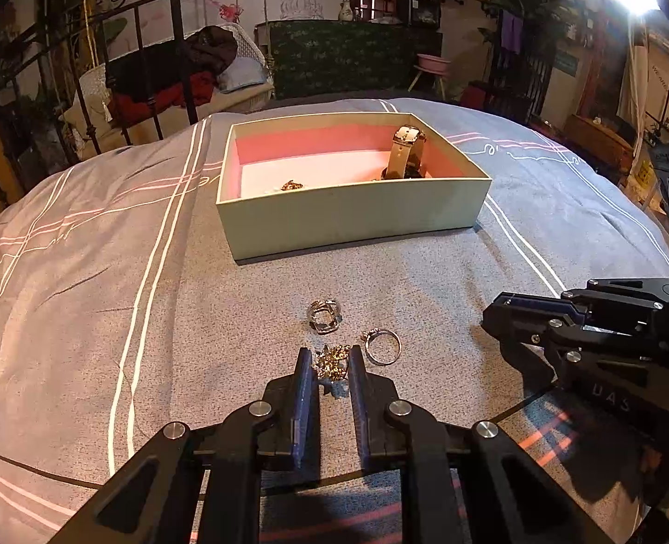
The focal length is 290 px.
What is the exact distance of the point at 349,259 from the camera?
191 millimetres

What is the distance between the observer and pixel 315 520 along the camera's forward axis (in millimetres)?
83

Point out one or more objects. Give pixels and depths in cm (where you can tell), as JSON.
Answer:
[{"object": "plain silver ring", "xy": [382, 345]}, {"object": "open box", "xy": [354, 215], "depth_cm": 18.6}, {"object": "strap watch", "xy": [405, 153], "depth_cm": 22.4}, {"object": "chunkier silver ring", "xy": [324, 316]}, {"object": "bedspread", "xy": [99, 270], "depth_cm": 19.5}]

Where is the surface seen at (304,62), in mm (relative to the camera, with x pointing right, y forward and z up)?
(-242, 1902, 1750)

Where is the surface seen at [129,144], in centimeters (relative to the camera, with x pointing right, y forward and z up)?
(-67.0, 68.6, 42.5)

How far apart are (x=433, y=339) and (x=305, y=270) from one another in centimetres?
9.1

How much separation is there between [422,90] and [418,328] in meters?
3.118

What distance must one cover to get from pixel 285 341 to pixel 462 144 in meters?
0.350

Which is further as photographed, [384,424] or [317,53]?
[317,53]

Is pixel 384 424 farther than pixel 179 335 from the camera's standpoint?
No

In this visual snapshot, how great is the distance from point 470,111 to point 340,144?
356mm

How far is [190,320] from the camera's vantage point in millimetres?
159

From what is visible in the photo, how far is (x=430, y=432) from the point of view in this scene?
6.5cm

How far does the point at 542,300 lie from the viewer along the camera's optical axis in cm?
12.8

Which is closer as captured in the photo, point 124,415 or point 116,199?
point 124,415

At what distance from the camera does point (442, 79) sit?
2.218 metres

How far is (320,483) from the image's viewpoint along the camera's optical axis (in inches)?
3.75

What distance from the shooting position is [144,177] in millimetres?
305
